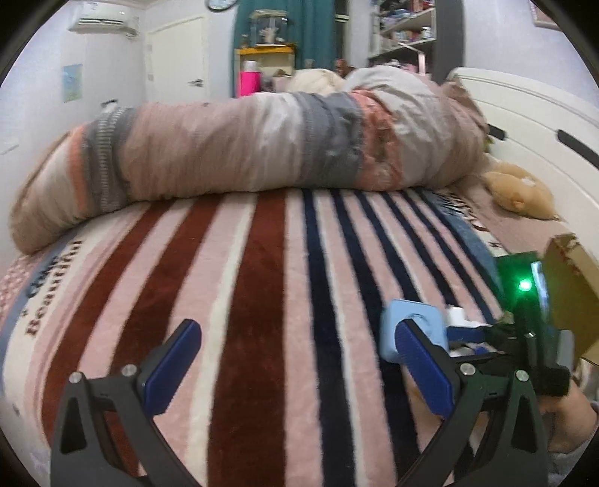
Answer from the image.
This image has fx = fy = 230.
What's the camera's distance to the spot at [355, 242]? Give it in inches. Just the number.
16.2
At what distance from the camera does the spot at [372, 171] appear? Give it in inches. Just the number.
20.9
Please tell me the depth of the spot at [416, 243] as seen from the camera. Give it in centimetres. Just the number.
41.4
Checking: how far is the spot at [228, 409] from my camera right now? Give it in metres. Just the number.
0.183
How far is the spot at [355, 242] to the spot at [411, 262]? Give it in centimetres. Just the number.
11.0
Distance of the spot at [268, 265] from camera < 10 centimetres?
Nope
